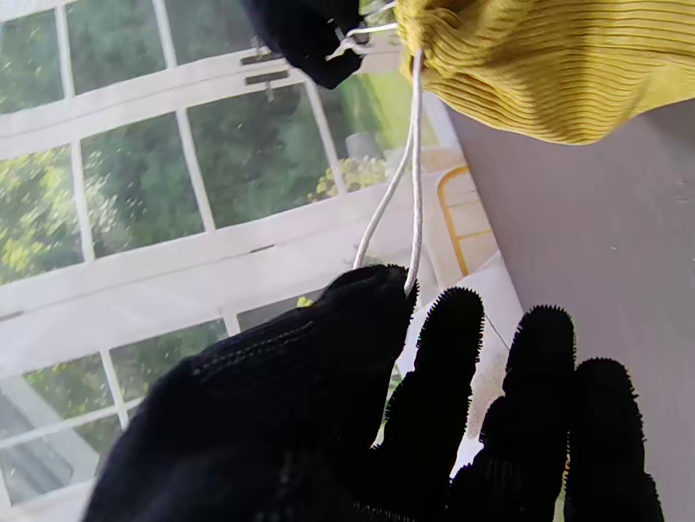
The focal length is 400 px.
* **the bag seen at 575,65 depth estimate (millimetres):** 214
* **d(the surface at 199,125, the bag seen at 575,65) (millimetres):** 585
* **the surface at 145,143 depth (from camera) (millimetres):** 658
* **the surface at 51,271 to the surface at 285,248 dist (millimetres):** 342
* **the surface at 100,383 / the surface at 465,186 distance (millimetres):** 628
